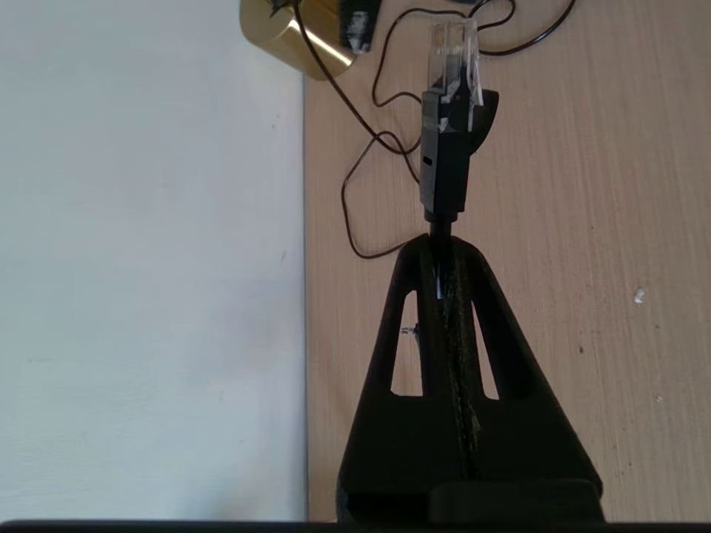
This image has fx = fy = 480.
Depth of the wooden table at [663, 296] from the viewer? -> Roughly 360 mm
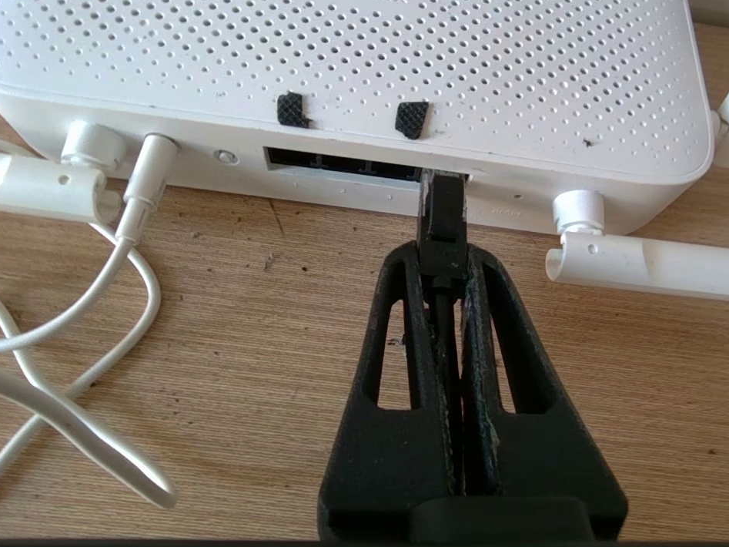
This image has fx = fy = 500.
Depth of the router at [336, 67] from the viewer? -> Roughly 137 mm
